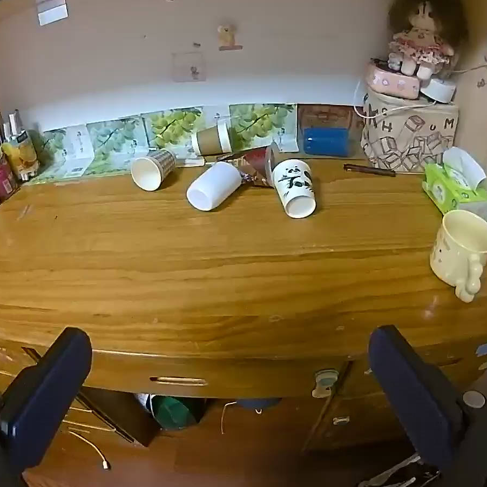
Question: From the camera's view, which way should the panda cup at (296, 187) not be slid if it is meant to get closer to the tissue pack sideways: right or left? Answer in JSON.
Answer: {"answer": "left"}

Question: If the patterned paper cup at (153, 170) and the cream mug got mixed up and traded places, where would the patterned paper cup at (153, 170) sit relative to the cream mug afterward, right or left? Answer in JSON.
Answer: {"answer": "right"}

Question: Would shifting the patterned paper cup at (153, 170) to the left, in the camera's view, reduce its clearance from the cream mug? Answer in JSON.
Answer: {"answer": "no"}

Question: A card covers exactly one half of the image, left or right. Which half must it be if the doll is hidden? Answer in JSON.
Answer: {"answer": "right"}

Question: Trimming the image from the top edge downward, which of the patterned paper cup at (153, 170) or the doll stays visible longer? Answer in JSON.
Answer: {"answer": "the patterned paper cup"}

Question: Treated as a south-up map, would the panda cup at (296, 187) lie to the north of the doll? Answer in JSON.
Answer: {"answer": "yes"}

